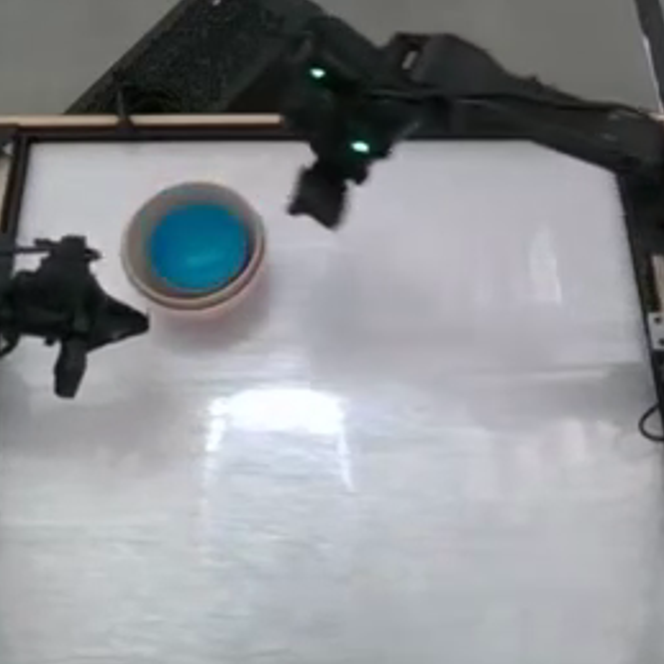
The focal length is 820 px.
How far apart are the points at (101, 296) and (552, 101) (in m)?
0.50
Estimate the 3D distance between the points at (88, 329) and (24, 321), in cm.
6.3
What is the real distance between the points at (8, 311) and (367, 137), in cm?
39.6
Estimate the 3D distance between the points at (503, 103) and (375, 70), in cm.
12.2
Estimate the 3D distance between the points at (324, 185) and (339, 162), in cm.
4.0
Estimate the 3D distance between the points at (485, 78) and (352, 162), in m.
0.17
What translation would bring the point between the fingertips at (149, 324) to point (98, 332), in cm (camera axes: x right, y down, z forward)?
-4.9, 0.5, -3.0
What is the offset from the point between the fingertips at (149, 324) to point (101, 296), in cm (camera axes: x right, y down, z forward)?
-4.7, -3.3, -2.6
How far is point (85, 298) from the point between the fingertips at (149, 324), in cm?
7.5
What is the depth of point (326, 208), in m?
0.79
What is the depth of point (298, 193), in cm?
79.0
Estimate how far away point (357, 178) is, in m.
0.84
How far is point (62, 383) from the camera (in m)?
0.80
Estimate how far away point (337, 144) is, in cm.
82.5
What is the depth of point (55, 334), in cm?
84.1
